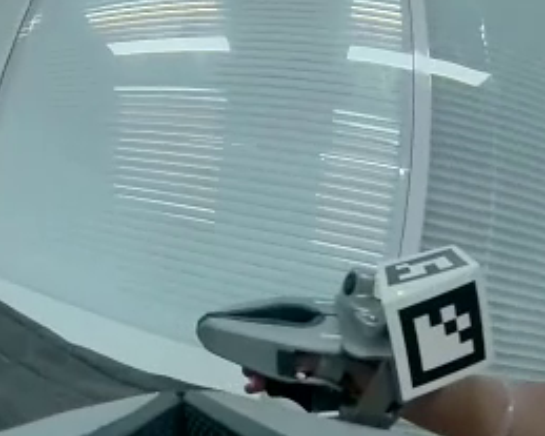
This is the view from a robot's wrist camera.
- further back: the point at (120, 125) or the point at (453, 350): The point at (120, 125).
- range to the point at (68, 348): 0.26 m.
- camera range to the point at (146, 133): 0.65 m.
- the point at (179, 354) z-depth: 0.52 m.
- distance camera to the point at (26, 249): 0.62 m.
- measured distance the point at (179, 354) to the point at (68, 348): 0.29 m.
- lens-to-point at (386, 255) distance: 0.60 m.
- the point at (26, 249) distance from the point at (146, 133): 0.43 m.
